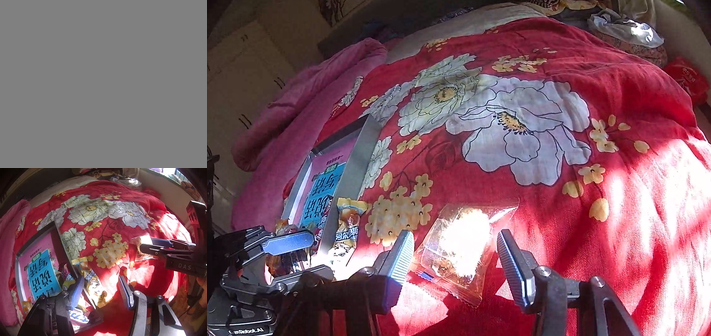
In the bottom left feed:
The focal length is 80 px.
In this photo, of the grey metal tray near (60, 237) and the yellow snack packet near (90, 278), the more distant one is the grey metal tray.
distance from the grey metal tray near (60, 237) to the yellow snack packet near (90, 278) is roughly 12.1 centimeters
Along the camera's viewing axis, the spot at (90, 267) is 16.5 centimeters out.
In terms of distance to the camera, between the spot at (43, 276) and the spot at (51, 242) the larger belongs to the spot at (51, 242).
Looking through the camera, the spot at (39, 256) is about 19.5 centimeters away.
